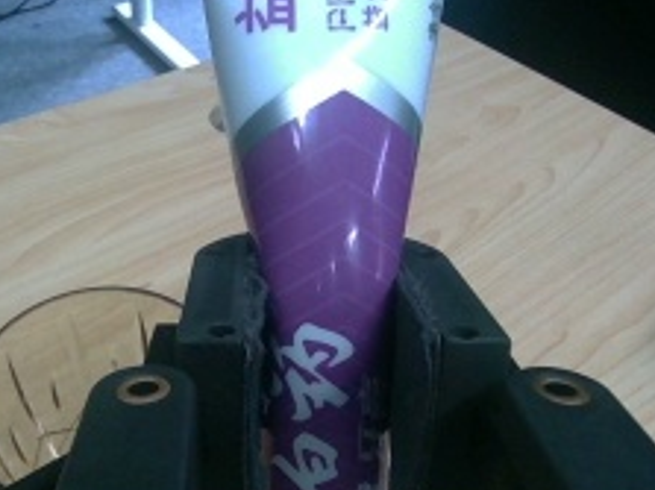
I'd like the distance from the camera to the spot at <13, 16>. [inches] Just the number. 71.0
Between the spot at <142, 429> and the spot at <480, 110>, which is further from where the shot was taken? spot at <480, 110>
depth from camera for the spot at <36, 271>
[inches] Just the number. 13.1
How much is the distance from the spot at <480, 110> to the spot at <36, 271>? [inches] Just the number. 13.7
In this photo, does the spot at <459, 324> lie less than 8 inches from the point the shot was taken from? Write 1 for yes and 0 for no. 1
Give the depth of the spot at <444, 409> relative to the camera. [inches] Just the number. 3.1
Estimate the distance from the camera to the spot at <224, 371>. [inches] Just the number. 3.0
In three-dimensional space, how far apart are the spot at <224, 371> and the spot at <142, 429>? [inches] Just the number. 0.6
